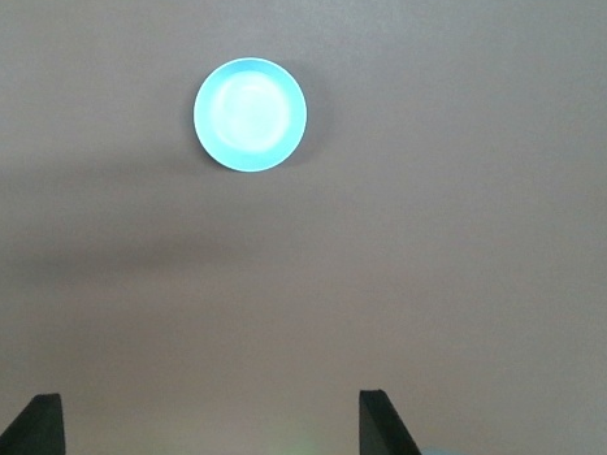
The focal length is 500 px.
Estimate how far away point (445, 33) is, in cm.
55.8
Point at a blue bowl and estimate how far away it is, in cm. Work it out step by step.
Pixel: (251, 115)
Endpoints: (250, 57), (250, 172)
Apparent span = 172 - 57 = 115 px
True span ~ 12.5 cm
Distance from the camera = focal length * true span / apparent span = 500 * 12.5 / 115 = 54.3 cm
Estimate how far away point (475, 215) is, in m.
0.614
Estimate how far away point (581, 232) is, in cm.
61.8
